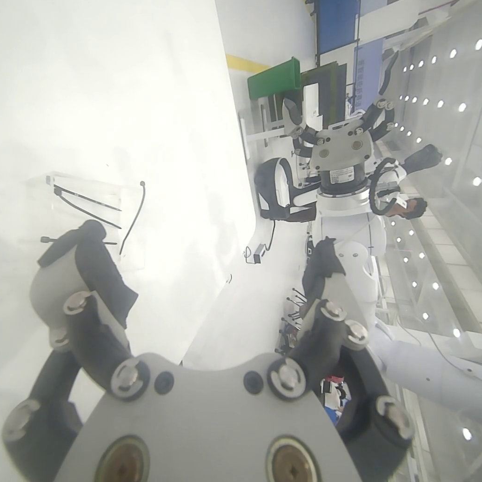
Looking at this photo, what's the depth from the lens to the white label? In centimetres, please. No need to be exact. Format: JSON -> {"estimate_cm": 30}
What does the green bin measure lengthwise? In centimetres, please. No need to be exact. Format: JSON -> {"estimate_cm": 51}
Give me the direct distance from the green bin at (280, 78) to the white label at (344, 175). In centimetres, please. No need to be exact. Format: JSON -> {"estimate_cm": 227}
